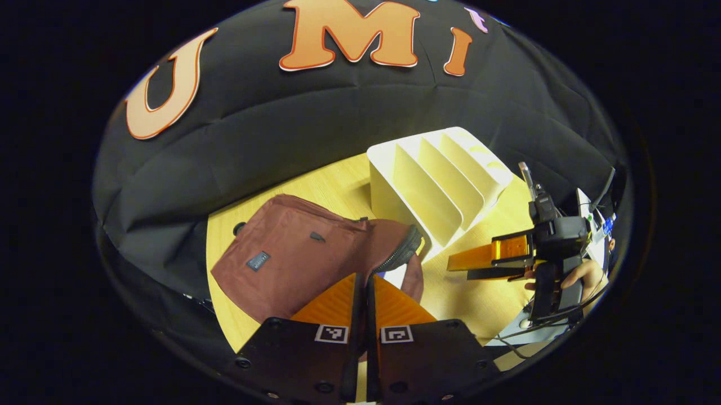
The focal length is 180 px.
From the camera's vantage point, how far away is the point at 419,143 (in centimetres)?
43.2

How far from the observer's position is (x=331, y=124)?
45.3 cm

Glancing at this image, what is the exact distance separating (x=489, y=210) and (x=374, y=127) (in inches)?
18.74

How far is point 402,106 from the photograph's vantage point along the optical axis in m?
0.514

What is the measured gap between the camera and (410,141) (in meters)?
0.416

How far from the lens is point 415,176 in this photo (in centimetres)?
38.8

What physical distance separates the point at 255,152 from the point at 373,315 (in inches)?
18.70

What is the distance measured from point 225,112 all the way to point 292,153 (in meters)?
0.245

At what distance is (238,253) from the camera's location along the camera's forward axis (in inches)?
11.88

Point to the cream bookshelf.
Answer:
(439, 185)

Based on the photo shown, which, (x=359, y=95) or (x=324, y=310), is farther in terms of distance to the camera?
(x=359, y=95)

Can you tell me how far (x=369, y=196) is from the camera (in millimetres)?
543

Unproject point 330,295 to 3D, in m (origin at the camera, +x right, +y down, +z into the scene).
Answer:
(-0.019, 0.068, 0.106)

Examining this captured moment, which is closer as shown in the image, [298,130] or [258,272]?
[258,272]

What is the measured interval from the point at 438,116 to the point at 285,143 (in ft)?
2.050

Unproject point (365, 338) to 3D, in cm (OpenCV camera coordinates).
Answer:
(0.3, 7.2, 6.4)

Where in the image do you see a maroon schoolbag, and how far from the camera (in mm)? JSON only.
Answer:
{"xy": [293, 259], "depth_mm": 331}

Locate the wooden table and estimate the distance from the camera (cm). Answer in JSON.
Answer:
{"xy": [467, 298], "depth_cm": 30.0}

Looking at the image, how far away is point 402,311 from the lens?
8.6 cm

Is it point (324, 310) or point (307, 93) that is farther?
point (307, 93)
